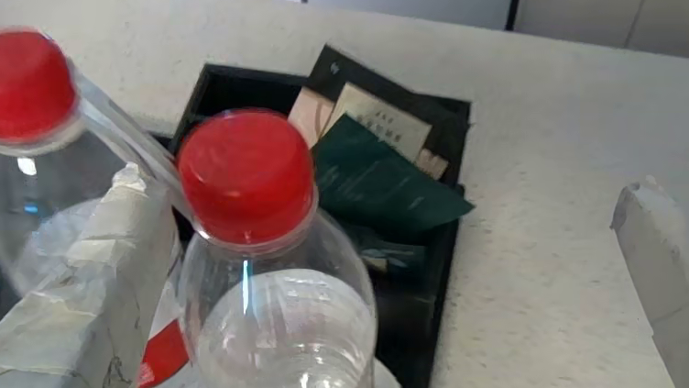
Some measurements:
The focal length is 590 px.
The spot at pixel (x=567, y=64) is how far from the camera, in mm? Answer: Depth: 478 mm.
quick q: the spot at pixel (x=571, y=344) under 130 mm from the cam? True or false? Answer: false
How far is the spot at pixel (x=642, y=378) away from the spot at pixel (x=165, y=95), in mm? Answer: 361 mm
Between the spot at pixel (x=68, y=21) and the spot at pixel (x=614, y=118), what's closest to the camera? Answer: Looks like the spot at pixel (x=614, y=118).
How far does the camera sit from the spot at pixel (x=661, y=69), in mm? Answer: That's 476 mm.
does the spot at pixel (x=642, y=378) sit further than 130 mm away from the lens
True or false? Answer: true
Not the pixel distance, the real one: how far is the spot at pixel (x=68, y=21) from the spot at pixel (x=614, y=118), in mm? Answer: That's roughly 442 mm.
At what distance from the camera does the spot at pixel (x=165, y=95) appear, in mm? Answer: I'd estimate 443 mm.
